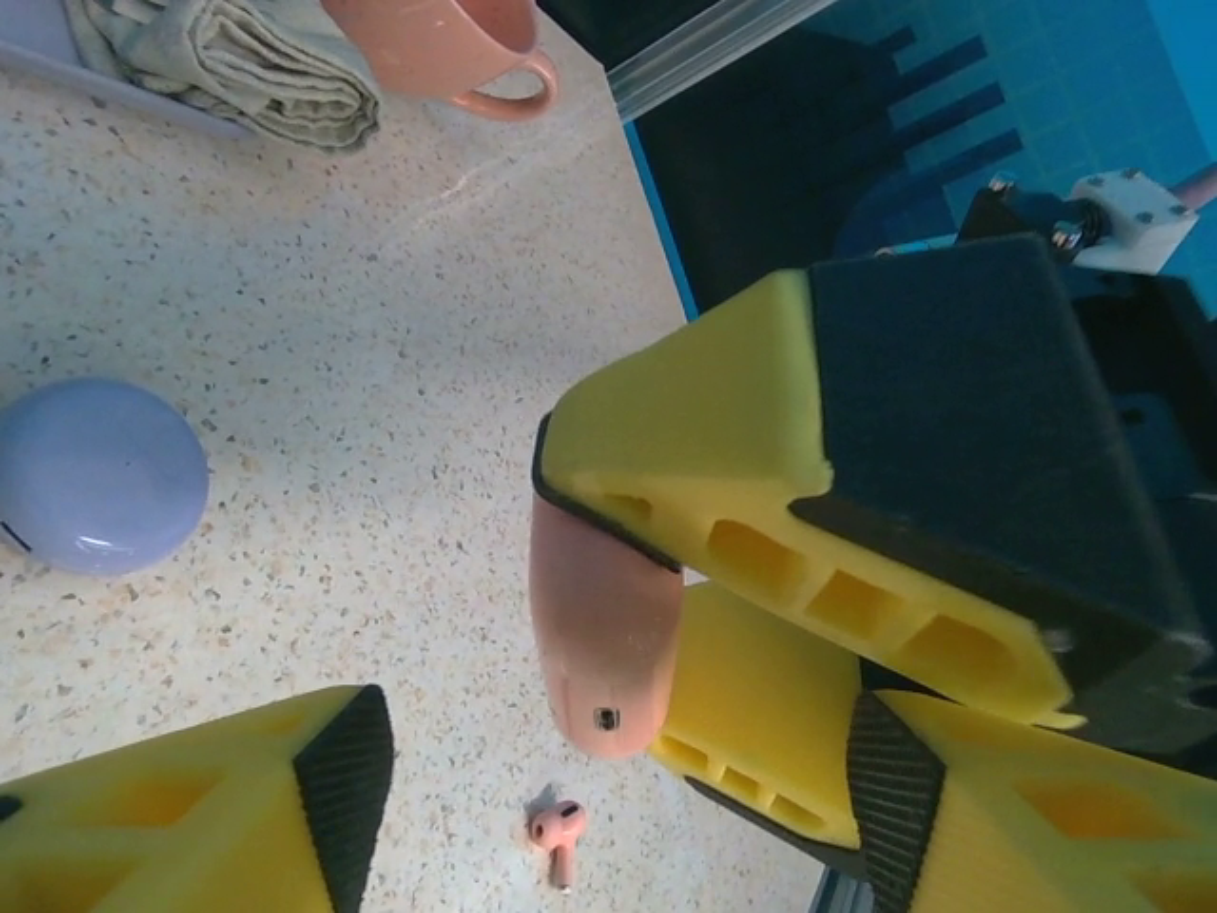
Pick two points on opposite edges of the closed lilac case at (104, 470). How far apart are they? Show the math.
Physical span ≈ 4.8 cm
Edges: (104, 379), (104, 575)
Span in the image = 575 − 379 = 196 px
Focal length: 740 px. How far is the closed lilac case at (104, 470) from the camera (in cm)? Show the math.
Distance from the camera = focal length × physical span ÷ span in the image = 740 × 4.8 ÷ 196 = 18.1 cm
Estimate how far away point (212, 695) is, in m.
0.198
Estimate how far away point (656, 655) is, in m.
0.092
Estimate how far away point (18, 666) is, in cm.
16.4
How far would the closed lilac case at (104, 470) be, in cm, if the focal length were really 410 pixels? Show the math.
Distance from the camera = focal length × physical span ÷ span in the image = 410 × 4.8 ÷ 196 = 10.0 cm
